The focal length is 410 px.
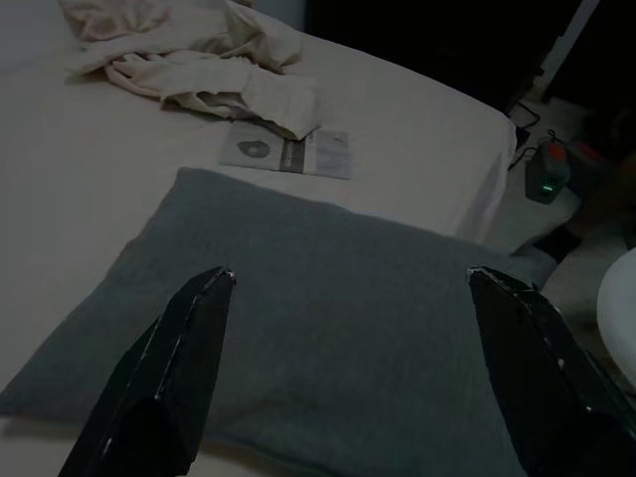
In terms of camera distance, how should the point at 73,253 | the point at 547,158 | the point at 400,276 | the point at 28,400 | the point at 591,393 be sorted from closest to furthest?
the point at 591,393
the point at 28,400
the point at 400,276
the point at 73,253
the point at 547,158

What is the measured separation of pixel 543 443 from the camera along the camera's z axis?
0.245ft

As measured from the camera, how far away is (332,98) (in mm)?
831

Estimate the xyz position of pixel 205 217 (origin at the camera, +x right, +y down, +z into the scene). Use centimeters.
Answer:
(-10.2, -1.7, 36.2)

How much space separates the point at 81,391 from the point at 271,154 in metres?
0.461

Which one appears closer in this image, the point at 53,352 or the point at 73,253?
the point at 53,352

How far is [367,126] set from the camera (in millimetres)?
776

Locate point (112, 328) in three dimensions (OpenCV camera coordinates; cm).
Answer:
(-14.7, 6.6, 29.0)

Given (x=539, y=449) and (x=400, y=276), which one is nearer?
(x=539, y=449)

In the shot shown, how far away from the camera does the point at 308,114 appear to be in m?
0.714

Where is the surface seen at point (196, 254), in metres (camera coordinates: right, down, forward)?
(-0.100, 0.015, 0.330)

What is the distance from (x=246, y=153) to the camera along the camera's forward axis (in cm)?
65.2

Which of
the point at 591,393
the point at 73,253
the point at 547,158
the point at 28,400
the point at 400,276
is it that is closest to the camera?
the point at 591,393

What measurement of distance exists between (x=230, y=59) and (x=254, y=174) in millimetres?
268

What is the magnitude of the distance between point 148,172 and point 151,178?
15 millimetres

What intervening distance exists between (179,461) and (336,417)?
0.730ft

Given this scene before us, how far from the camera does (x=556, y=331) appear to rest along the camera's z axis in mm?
79

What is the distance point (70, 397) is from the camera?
26.9cm

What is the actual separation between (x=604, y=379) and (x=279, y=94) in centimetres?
70.7

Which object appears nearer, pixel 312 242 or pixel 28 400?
pixel 28 400

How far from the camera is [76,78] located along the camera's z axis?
0.759m

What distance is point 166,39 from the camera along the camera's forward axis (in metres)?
0.816

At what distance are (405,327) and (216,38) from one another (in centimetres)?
71.5
